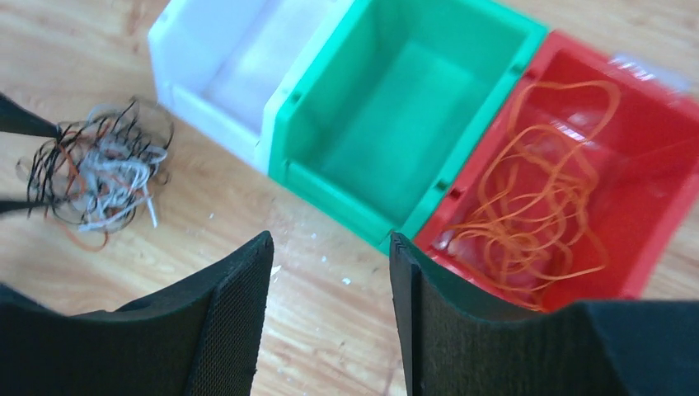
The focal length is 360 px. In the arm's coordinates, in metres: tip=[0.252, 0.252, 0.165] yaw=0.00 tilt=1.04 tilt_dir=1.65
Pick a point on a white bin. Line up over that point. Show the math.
White bin: pixel (236, 47)
Where the gripper would land: (362, 249)
Gap right in the picture ≈ -0.118 m
Gap up in the picture ≈ 0.187 m
Picture right, in the arm's axes = (cos(yaw), sin(yaw)) = (cos(0.00), sin(0.00)) = (1.000, 0.000)
Picture up, in the arm's axes = (-sin(yaw), cos(yaw)) = (0.000, 1.000)
Move = gap right * picture right + gap up * picture up = -0.118 * (1.000, 0.000) + 0.187 * (0.000, 1.000) = (-0.118, 0.187) m
Goal = tip + move = (0.252, 0.252) + (-0.118, 0.187) = (0.134, 0.439) m
Length of the move = sqrt((-0.118)^2 + 0.187^2) = 0.221 m
Lined up already (within 0.02 m)? 0.221 >= 0.02, so no
